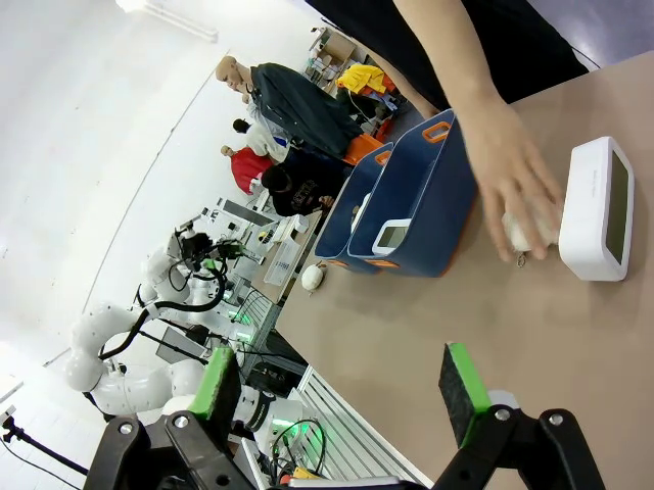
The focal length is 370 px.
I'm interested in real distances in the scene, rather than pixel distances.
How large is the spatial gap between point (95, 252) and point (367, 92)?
3812 mm

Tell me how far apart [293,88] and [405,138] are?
147.5 centimetres

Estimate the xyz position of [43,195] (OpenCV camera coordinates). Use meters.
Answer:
(-3.627, -0.720, 3.710)

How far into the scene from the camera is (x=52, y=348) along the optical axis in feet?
11.608

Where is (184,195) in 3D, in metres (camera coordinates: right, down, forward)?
(-1.893, -0.746, 4.617)

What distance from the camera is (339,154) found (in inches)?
86.71

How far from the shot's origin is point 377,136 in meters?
3.886

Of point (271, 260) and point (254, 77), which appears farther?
point (271, 260)

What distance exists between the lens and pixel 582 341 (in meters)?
0.291

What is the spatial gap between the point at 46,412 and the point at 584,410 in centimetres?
381.2

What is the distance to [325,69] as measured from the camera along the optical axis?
164.64 inches

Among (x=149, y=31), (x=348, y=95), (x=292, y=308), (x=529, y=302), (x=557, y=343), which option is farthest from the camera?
(x=149, y=31)

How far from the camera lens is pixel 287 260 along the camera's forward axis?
7.316 ft

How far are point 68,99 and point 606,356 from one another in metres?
5.388

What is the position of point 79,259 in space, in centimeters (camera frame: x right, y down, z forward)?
(-319.0, 10.1, 402.1)

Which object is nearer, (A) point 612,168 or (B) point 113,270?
(A) point 612,168

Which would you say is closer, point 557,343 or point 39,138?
point 557,343

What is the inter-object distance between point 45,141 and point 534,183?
5.227 metres

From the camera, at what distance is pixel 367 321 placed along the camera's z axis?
697 millimetres

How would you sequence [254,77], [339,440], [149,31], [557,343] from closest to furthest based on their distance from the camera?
[557,343] < [339,440] < [254,77] < [149,31]

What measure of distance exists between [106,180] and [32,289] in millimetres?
1770

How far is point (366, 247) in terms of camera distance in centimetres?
70.5

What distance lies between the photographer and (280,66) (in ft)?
6.378
